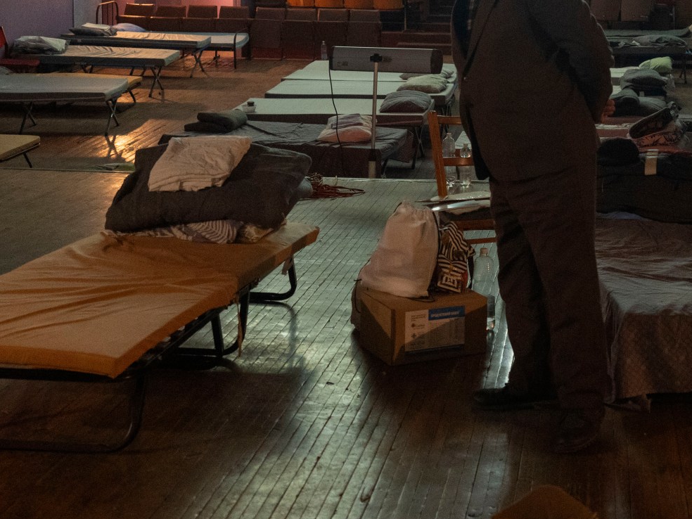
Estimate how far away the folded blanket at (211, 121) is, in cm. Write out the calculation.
Edge pixels: (184, 125), (247, 120)
Actual span ≈ 36.3 cm
Apparent span = √((247 - 184)² + (125 - 120)²) = 63 px
Focal length ≈ 1330 px
Depth = focal length · actual span / apparent span = 1330 · 36.3 / 63 = 766.3 cm
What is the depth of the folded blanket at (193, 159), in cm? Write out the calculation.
Edge pixels: (148, 189), (249, 139)
Actual span ≈ 40.4 cm
Apparent span = √((249 - 148)² + (189 - 139)²) = 113 px
Depth = focal length · actual span / apparent span = 1330 · 40.4 / 113 = 475.5 cm
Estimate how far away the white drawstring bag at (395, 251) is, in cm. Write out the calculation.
Edge pixels: (411, 203), (385, 292)
Actual span ≈ 31.1 cm
Apparent span = √((411 - 385)² + (292 - 203)²) = 93 px
Depth = focal length · actual span / apparent span = 1330 · 31.1 / 93 = 444.8 cm
